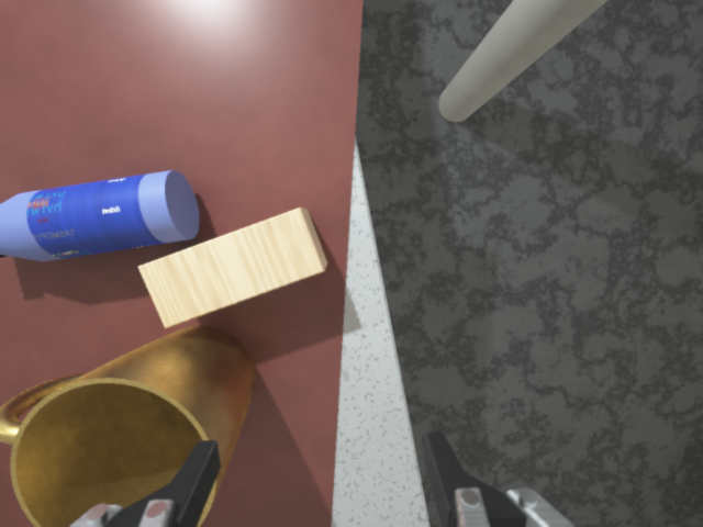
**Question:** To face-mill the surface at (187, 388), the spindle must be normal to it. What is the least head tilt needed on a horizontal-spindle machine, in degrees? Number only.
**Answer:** 2

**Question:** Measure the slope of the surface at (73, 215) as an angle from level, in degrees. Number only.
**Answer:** 3

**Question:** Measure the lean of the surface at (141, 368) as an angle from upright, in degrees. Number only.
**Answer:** 2

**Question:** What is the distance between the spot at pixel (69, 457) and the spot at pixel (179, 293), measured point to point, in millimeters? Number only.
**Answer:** 98

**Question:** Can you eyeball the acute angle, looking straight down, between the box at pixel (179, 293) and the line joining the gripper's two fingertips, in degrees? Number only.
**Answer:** 18

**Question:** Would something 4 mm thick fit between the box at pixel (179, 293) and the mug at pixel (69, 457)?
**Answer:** yes

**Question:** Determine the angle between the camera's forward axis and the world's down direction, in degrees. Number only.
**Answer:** 7

